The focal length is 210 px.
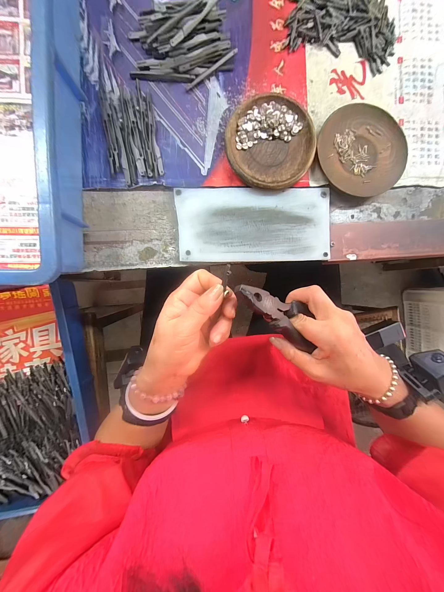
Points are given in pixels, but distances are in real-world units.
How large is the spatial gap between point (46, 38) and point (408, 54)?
429 millimetres

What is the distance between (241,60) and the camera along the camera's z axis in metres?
0.275

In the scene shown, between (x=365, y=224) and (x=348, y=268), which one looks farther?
(x=348, y=268)

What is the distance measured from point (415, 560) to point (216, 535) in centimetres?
14.4

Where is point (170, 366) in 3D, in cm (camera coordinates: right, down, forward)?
(-5.1, 7.0, 21.2)

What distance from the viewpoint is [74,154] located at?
0.819ft

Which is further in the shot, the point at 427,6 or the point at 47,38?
the point at 427,6

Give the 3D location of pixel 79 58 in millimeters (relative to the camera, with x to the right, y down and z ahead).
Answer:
(-173, -289, 259)

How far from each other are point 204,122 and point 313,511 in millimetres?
438

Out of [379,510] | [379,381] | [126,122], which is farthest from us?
[126,122]

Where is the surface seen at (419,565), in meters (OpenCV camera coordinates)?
(0.136, 0.185, 0.146)

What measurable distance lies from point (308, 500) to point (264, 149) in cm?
38.8

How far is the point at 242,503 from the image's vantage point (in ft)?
0.659

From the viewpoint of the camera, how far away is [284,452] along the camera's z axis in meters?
0.235

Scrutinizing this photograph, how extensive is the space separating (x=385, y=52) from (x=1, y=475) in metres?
0.900

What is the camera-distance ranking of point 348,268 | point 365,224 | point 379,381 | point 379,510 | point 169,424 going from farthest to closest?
point 348,268, point 169,424, point 365,224, point 379,381, point 379,510

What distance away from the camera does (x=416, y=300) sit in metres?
0.920

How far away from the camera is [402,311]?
101.3 cm

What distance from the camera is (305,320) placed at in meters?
0.227

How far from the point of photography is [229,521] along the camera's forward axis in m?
0.190

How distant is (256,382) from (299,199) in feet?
0.907

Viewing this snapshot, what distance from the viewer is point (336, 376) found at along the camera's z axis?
8.73 inches

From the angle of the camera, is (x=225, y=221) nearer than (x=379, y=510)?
No
